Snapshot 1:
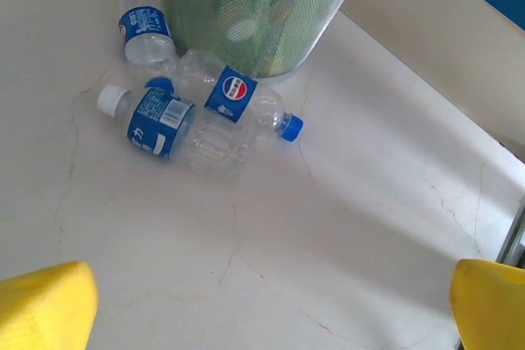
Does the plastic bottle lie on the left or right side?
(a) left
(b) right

(a)

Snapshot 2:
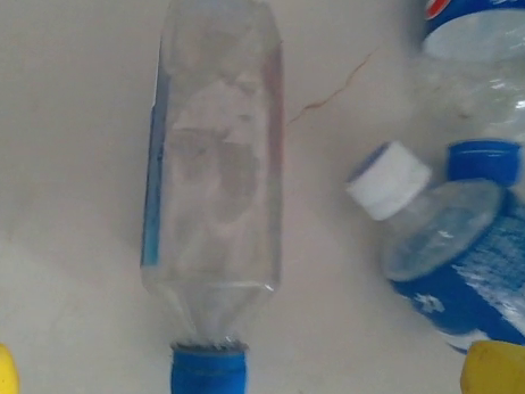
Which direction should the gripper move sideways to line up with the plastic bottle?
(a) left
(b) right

(b)

